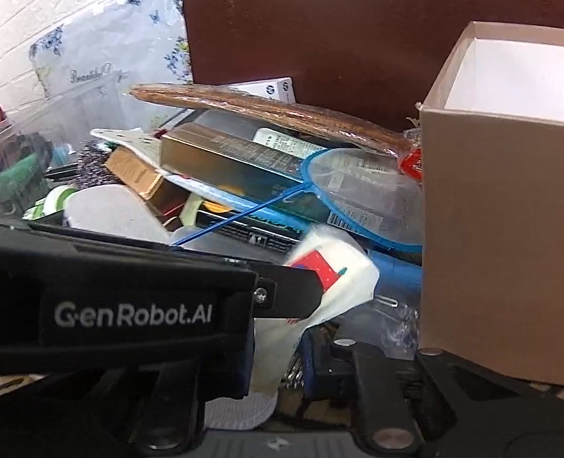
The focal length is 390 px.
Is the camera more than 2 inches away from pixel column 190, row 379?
yes

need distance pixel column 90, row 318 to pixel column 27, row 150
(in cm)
I'd say 51.7 centimetres.

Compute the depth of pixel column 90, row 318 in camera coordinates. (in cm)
That's 6.0 centimetres.

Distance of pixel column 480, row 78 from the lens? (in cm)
Maybe 29.8 centimetres.

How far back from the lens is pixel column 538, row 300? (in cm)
Close to 11.8 centimetres.

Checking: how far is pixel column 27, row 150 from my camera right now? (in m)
It's about 0.450 metres away.

